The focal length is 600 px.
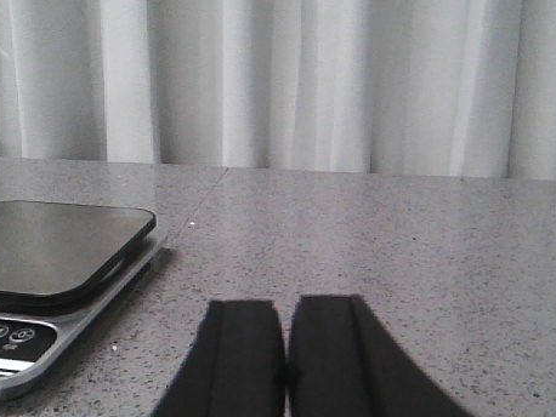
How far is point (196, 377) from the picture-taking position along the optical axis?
83 millimetres

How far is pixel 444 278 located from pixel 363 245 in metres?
0.078

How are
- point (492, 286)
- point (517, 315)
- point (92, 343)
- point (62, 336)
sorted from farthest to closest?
point (492, 286) → point (517, 315) → point (92, 343) → point (62, 336)

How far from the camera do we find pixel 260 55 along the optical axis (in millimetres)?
701

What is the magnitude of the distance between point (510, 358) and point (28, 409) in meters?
0.254

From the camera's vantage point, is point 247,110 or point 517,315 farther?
point 247,110

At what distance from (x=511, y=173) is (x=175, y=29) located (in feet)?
1.446

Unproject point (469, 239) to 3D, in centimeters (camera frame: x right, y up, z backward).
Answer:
(16.3, -2.6, -51.4)

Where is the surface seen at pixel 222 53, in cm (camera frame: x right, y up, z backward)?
(-6.5, 18.2, -69.5)

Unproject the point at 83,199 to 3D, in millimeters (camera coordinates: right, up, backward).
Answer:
(-195, 9, -598)

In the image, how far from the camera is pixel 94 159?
781 mm

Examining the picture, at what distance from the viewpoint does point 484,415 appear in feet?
0.970

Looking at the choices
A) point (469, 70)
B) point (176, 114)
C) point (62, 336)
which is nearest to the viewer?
point (62, 336)

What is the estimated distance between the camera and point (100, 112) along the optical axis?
0.767 m

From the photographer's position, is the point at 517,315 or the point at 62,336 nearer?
the point at 62,336

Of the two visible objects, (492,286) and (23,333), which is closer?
(23,333)

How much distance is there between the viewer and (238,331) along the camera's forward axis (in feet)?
0.311

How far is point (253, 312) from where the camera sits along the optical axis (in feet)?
0.330

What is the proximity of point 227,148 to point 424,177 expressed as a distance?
0.781 ft

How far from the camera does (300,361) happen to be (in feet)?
0.290

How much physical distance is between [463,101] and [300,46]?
199mm

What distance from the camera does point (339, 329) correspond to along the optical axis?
97mm

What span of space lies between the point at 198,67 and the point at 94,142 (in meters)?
0.176
